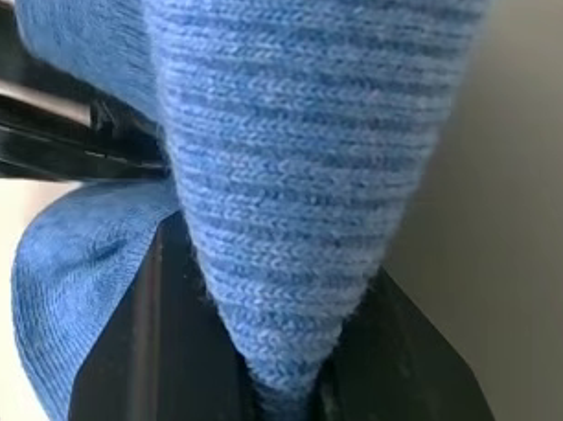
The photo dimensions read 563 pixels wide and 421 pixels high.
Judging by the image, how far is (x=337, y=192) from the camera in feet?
0.202

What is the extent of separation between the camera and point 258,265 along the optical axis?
6.3cm

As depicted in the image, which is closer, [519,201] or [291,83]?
[291,83]

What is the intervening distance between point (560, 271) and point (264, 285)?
4.2 centimetres

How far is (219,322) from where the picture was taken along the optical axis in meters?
0.066

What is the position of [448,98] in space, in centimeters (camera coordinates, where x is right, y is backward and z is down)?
(1.5, -6.7, -1.0)

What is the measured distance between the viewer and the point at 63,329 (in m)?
0.126

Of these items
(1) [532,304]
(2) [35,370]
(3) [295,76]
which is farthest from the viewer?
(2) [35,370]

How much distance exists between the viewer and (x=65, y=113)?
145 mm

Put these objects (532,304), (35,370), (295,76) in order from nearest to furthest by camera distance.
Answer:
1. (295,76)
2. (532,304)
3. (35,370)

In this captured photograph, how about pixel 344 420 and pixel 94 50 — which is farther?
pixel 94 50

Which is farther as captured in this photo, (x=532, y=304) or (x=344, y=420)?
(x=532, y=304)

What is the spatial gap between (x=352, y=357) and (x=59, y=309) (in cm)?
7.7

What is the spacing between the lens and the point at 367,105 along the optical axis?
60mm

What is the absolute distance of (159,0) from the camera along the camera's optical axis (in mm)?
59

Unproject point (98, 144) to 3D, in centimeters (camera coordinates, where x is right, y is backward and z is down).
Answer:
(-3.6, -14.0, -1.3)

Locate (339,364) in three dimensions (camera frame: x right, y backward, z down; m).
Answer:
(0.005, -0.064, 0.013)

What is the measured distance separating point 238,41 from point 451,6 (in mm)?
19

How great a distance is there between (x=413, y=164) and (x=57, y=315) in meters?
0.083

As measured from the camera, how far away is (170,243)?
75 millimetres

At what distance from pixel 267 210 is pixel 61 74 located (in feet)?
0.307

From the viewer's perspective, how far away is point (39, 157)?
5.32 inches
